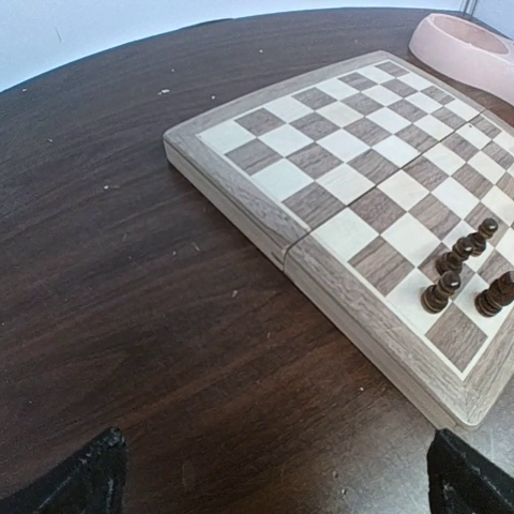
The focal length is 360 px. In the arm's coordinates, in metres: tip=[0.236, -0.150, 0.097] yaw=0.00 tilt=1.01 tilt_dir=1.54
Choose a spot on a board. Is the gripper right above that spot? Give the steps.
Board: at (354, 166)
Going straight down, the gripper lands at: (270, 465)
Offset right in the picture: about 0.057 m
Offset up in the picture: about 0.187 m
Picture right, in the arm's axes = (cos(yaw), sin(yaw)) = (cos(0.00), sin(0.00)) = (1.000, 0.000)
Picture up, in the arm's axes = (-sin(yaw), cos(yaw)) = (0.000, 1.000)
Move = offset right * picture right + offset up * picture up = 0.057 * (1.000, 0.000) + 0.187 * (0.000, 1.000) = (0.057, 0.187) m
Target = tip + move = (0.236, -0.150) + (0.057, 0.187) = (0.293, 0.037) m
Distance to move = sqrt(0.057^2 + 0.187^2) = 0.195 m
Lined up (within 0.02 m)? 0.195 >= 0.02, so no
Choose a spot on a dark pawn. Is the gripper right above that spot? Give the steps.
Dark pawn: at (435, 297)
Going straight down, the gripper lands at: (270, 465)
Offset right in the picture: about 0.088 m
Offset up in the picture: about 0.081 m
Picture right, in the arm's axes = (cos(yaw), sin(yaw)) = (cos(0.00), sin(0.00)) = (1.000, 0.000)
Picture up, in the arm's axes = (-sin(yaw), cos(yaw)) = (0.000, 1.000)
Move = offset right * picture right + offset up * picture up = 0.088 * (1.000, 0.000) + 0.081 * (0.000, 1.000) = (0.088, 0.081) m
Target = tip + move = (0.236, -0.150) + (0.088, 0.081) = (0.324, -0.069) m
Distance to move = sqrt(0.088^2 + 0.081^2) = 0.120 m
Lined up (within 0.02 m)? 0.120 >= 0.02, so no
